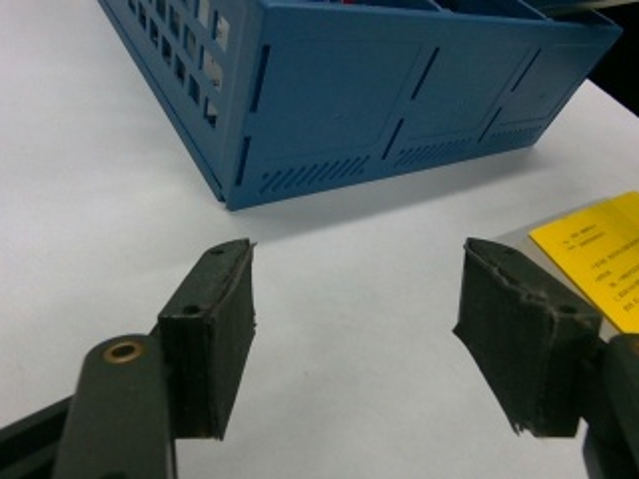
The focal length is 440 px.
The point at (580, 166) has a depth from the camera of 12.8 inches.
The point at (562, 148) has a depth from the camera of 13.3 inches.
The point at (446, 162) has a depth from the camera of 10.6 inches.
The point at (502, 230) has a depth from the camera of 9.6 inches.
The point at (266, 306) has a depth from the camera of 6.6 inches.
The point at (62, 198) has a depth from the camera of 6.8 inches.
